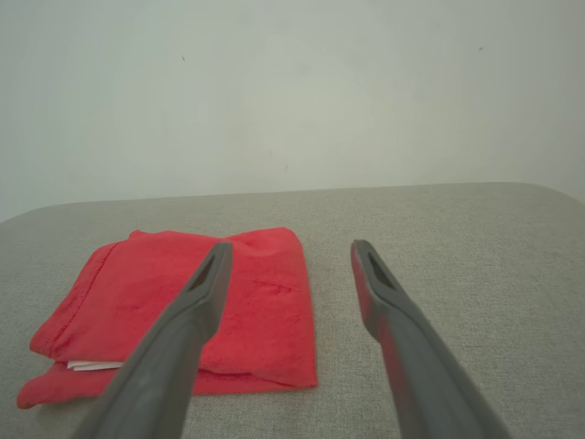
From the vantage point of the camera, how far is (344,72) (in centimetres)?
57.9

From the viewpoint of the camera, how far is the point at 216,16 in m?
0.584

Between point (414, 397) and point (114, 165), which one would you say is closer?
point (414, 397)

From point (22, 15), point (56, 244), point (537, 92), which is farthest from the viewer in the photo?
point (22, 15)

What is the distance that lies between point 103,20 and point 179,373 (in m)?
0.796

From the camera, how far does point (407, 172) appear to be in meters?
0.630

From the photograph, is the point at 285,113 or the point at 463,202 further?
the point at 285,113

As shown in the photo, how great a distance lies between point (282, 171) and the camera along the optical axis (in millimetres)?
687

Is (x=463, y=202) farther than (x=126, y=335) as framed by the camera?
Yes

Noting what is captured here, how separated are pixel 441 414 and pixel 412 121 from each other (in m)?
0.617

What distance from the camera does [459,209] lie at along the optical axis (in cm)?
38.5

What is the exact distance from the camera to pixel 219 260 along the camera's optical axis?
3.88 inches

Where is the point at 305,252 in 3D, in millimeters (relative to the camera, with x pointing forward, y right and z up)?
(328, 14, -36)

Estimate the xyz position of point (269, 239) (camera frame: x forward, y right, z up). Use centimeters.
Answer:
(27.9, -2.1, -1.8)

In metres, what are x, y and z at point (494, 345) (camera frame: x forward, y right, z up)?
(0.203, 0.146, -0.091)

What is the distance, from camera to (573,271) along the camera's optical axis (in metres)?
0.258

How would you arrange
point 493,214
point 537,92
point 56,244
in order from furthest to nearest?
1. point 537,92
2. point 56,244
3. point 493,214

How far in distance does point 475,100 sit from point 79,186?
37.50 inches

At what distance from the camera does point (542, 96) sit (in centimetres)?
52.4

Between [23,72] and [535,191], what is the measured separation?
3.496 ft

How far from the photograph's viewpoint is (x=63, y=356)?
22.1cm

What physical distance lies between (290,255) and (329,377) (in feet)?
0.342

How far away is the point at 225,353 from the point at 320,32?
56.5cm
